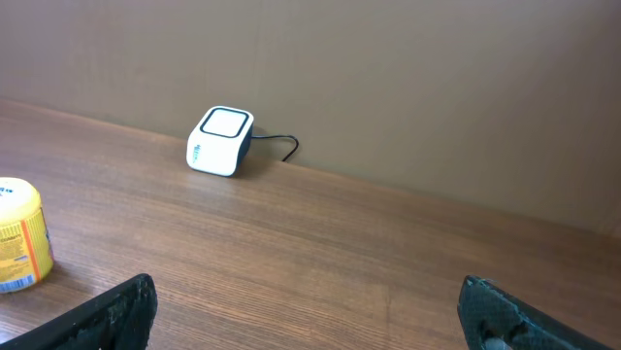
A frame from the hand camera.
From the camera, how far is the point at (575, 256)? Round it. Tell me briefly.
52 centimetres from the camera.
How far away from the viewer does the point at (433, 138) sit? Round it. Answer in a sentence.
The camera is 60 centimetres from the point at (433, 138).
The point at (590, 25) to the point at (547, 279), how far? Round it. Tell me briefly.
Somewhere around 40 centimetres.
